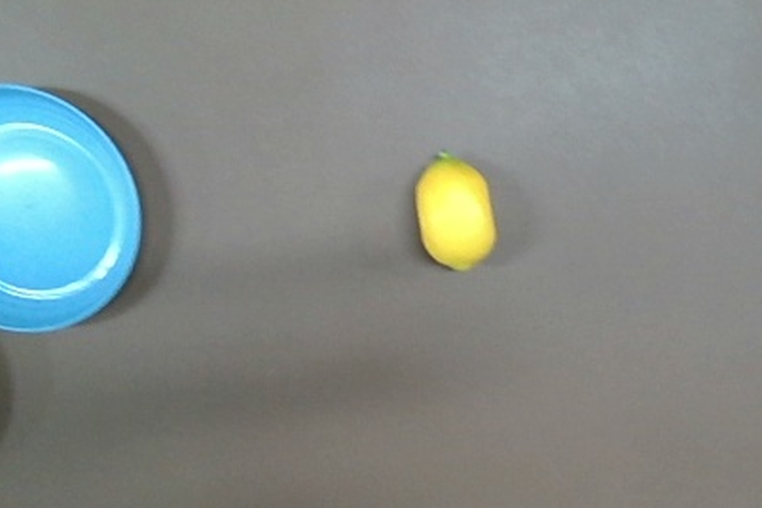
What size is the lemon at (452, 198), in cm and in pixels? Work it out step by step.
Physical size ≈ 9.1 cm
Opposite edges: (444, 153), (465, 269)
Apparent size = √((465 - 444)² + (269 - 153)²) = 118 px
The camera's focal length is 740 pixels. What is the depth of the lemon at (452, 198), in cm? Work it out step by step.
Distance = focal length · physical size / apparent size = 740 · 9.1 / 118 = 57.1 cm
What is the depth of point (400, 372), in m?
0.637
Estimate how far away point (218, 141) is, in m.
0.596
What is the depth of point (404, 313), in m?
0.627
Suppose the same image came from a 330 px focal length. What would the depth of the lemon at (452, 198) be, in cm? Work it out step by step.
Distance = focal length · physical size / apparent size = 330 · 9.1 / 118 = 25.4 cm
